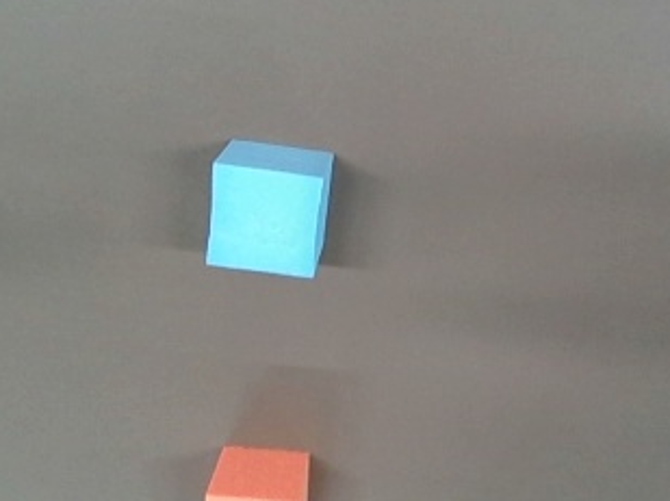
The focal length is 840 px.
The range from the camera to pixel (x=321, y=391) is 22.5 inches.
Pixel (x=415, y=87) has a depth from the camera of 19.6 inches.
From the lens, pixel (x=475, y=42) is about 19.2 inches away.
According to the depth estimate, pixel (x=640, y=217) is 20.2 inches from the camera.
